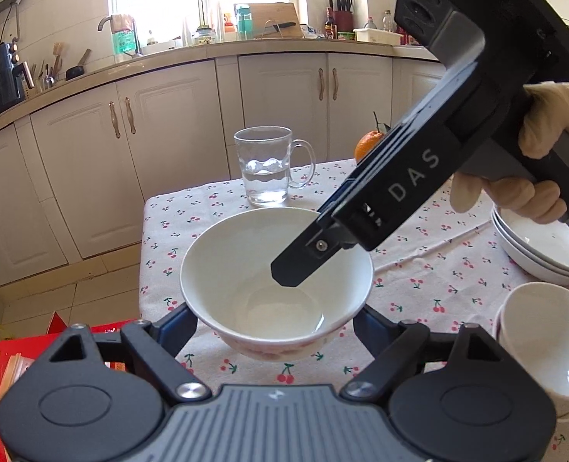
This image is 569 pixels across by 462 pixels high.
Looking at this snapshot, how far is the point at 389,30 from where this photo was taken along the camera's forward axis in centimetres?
121.1

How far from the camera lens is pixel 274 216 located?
0.645 feet

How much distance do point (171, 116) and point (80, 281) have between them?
85.1 centimetres

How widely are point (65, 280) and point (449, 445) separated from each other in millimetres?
1455

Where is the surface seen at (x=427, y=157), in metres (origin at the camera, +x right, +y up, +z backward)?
(0.044, 0.023, -0.079)

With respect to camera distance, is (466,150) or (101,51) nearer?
(466,150)

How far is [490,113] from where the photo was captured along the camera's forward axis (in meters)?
0.066

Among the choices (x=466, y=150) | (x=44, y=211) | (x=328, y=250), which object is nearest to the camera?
(x=466, y=150)

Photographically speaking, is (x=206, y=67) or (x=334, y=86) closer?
(x=206, y=67)

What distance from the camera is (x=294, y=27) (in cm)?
126.9

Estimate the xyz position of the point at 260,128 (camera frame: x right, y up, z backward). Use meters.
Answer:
(-0.034, 0.149, -0.401)

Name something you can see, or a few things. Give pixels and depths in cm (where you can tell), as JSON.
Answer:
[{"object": "cherry-print tablecloth", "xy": [414, 280], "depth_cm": 26.2}, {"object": "glass mug", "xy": [268, 168]}, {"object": "orange", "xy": [370, 145]}, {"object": "small white bowl", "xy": [546, 338]}]

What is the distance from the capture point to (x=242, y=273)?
0.183 meters

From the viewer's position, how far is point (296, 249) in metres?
0.133

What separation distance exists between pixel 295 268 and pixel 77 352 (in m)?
0.101

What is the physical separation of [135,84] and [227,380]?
1010 millimetres

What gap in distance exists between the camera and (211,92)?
0.947 m

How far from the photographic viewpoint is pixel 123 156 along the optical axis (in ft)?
3.043
